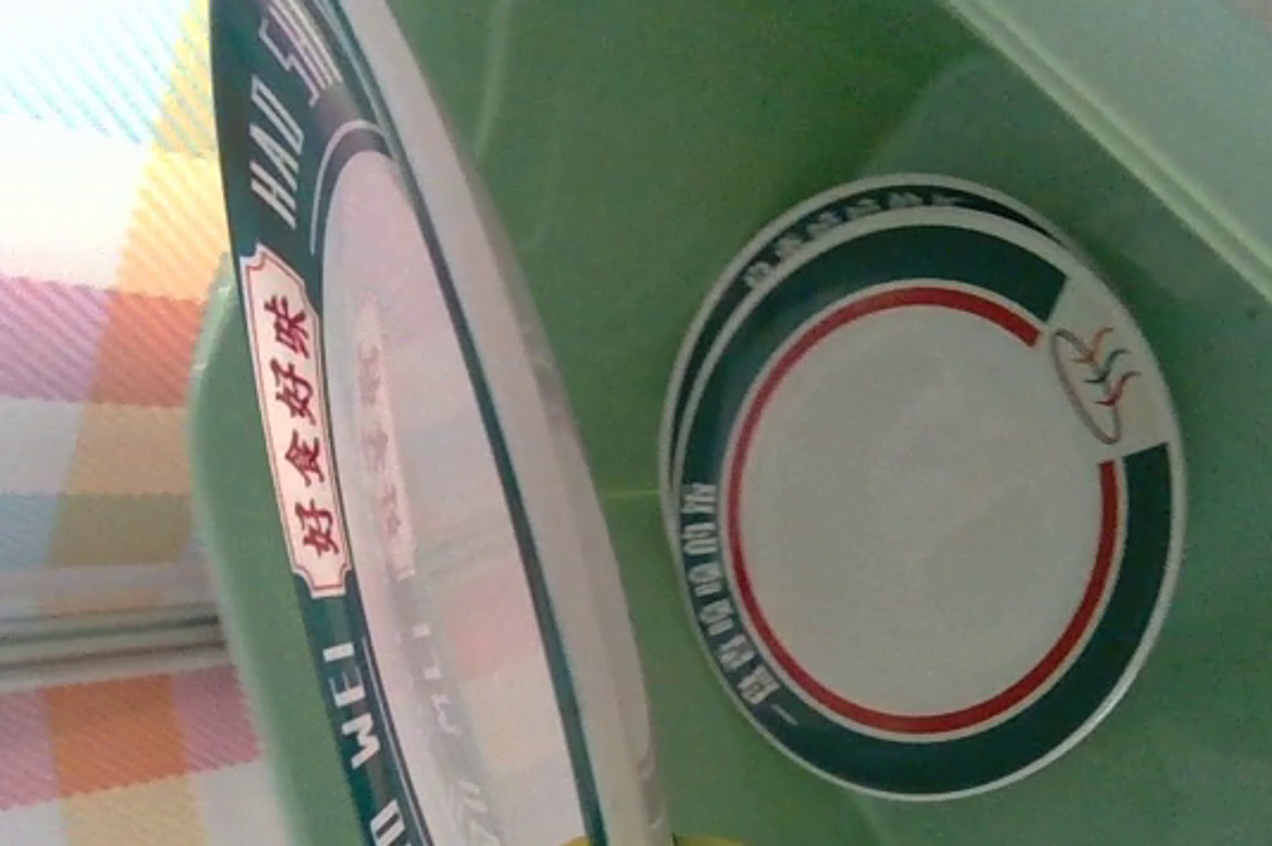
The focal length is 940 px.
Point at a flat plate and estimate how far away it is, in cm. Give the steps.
Location: (923, 490)
Opposite edges: (849, 186), (1003, 782)
Span in pixels = √((1003 − 849)² + (782 − 186)²) = 616 px
Real span ≈ 19.1 cm
Depth = focal length × real span / span in pixels = 940 × 19.1 / 616 = 29.1 cm
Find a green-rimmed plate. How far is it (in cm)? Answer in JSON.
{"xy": [372, 557], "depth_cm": 19.0}
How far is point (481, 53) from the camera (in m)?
0.24
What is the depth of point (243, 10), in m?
0.12
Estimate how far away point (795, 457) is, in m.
0.33
